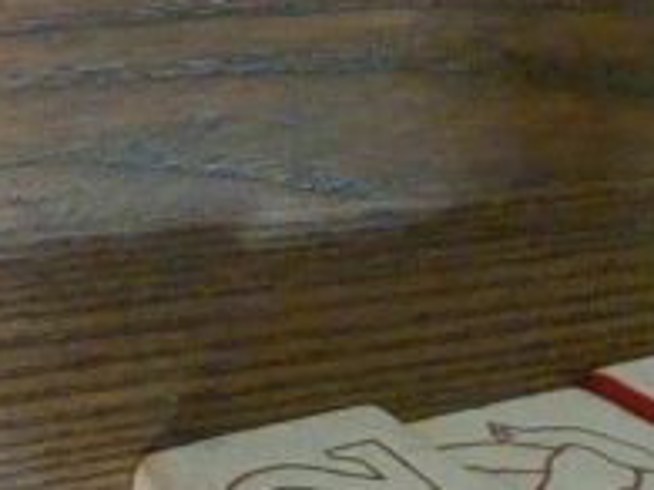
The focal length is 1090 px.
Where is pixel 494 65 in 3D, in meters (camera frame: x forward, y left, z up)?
(0.122, -0.017, 0.019)

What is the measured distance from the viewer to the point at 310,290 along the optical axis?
0.117 metres

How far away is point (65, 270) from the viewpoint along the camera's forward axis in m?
0.103

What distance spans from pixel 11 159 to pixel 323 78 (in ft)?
0.107

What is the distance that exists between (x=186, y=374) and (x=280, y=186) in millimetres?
22

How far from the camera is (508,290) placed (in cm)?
13.1

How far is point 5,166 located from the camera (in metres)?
0.098

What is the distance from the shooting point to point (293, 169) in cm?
11.3

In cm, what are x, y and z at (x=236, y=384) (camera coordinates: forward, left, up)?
(11.6, 1.0, -1.5)

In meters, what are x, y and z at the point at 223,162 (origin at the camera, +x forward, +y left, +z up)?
(0.109, 0.011, 0.008)

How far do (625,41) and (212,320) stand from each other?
0.057 metres

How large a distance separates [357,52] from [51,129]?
0.107ft

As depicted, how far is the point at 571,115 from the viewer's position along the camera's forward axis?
0.423 ft

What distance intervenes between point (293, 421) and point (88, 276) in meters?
0.030

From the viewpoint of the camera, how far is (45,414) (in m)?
0.106

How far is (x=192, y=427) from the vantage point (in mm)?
115

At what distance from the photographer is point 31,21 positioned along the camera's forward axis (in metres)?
0.096

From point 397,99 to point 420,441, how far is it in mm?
36
